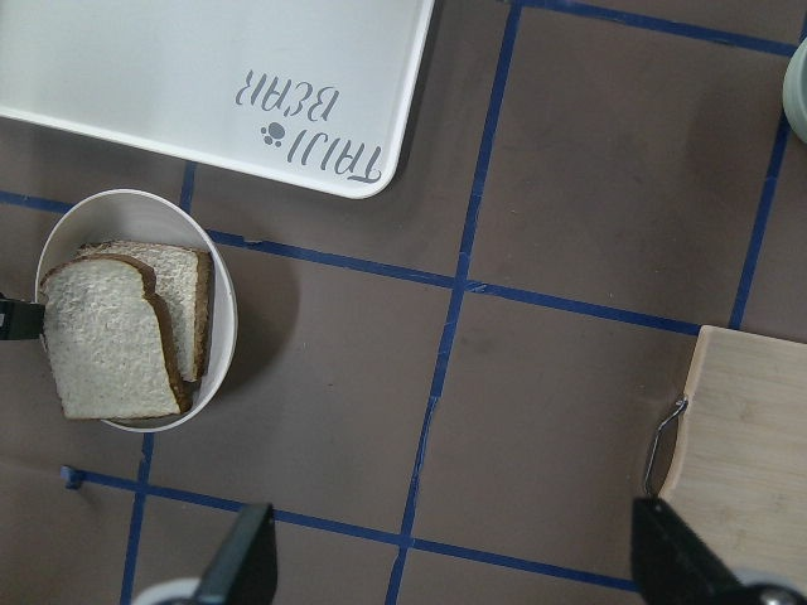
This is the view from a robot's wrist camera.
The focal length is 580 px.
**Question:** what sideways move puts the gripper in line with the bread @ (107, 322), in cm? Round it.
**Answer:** 25 centimetres to the left

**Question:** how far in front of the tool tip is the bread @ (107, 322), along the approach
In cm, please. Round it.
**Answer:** 31 centimetres

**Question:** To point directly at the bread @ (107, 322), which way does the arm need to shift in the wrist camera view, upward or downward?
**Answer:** Up

